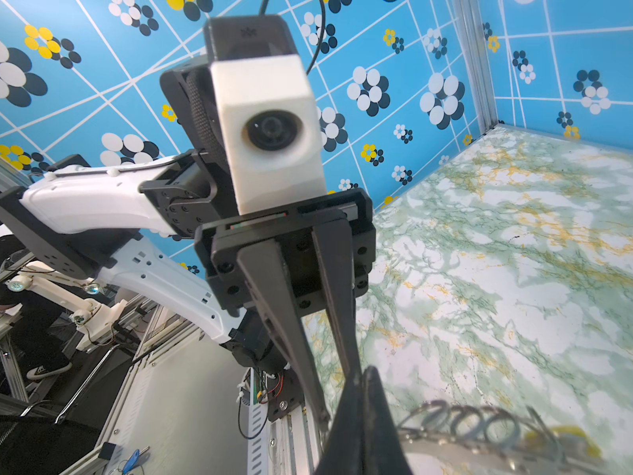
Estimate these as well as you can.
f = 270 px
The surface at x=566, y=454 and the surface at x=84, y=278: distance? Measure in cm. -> 59.6
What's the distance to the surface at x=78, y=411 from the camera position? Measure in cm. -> 143.6
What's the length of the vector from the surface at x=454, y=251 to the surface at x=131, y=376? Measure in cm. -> 97.7
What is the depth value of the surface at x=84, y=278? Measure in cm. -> 39.7
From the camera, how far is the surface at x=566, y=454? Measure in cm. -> 24.5
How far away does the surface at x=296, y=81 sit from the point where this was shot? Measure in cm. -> 9.4
